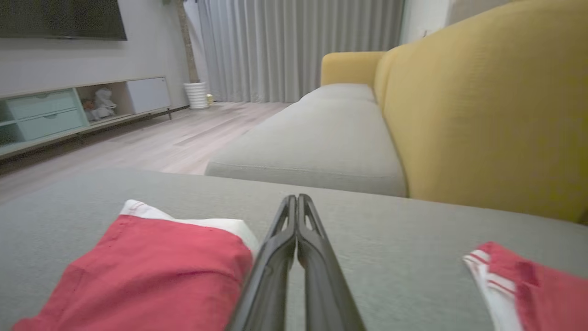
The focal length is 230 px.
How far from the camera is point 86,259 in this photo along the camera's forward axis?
19.0cm

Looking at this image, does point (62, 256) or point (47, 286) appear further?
point (62, 256)

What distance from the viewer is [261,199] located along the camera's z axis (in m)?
0.368

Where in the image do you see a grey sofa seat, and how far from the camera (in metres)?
(321, 137), 0.687 metres

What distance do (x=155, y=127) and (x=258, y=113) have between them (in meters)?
1.205

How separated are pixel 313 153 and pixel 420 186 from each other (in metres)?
0.270

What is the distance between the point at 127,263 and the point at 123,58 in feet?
10.224

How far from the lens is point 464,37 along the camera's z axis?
15.64 inches

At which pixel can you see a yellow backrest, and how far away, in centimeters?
(482, 105), 37.0 centimeters

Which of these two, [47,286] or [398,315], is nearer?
[398,315]

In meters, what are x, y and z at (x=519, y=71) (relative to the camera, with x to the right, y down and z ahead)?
(0.348, -0.174, 0.333)

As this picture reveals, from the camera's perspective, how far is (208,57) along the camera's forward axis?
12.146ft

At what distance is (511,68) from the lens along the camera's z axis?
0.335 m

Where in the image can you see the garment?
(147,271)

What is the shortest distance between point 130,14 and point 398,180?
3.310 metres

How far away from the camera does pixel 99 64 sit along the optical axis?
215.1 cm

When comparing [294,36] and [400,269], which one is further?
[294,36]

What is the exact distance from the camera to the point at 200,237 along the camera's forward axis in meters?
0.194

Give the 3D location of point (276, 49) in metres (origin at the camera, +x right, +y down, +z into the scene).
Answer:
(-0.277, -2.047, 3.424)

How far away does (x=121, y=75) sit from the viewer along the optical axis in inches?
93.72
